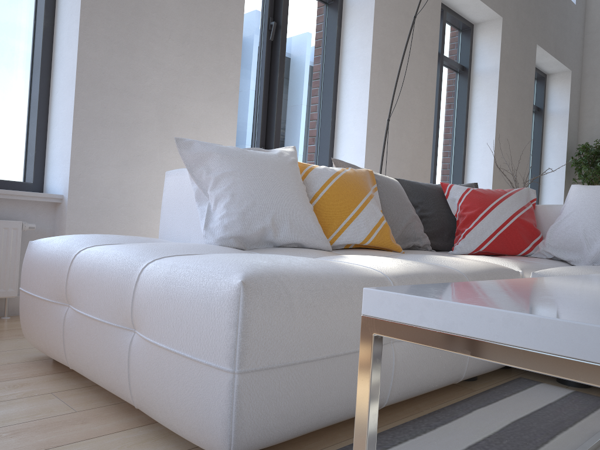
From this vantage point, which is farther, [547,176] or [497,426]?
[547,176]

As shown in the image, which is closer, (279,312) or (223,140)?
(279,312)

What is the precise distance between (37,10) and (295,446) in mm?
2717

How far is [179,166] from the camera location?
2969 mm

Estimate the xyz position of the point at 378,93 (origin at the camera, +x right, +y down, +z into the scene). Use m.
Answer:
(0.64, -1.08, 4.25)

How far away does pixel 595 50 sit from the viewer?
764 cm

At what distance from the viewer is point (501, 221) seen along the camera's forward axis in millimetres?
2621

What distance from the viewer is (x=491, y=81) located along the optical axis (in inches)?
231

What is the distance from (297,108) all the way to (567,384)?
2.99 m

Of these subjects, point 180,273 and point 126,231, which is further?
point 126,231

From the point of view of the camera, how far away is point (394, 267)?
1.46 m

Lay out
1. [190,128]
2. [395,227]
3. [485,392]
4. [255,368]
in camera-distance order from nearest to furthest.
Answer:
[255,368] < [485,392] < [395,227] < [190,128]

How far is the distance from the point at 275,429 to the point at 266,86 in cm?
326

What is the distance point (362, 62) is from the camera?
4231mm

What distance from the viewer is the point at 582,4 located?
7.65m

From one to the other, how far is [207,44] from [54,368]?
2068mm

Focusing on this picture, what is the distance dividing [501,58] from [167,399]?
5.81 metres

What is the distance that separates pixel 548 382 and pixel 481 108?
15.0ft

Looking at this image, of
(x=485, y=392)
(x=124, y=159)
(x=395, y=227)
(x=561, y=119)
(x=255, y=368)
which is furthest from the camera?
(x=561, y=119)

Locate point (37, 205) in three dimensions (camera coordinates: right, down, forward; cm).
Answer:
(-130, -10, 258)

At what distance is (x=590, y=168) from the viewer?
6.94m

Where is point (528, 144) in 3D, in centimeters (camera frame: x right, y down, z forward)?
(285, -100, 646)

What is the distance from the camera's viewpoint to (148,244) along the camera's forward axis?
153 centimetres
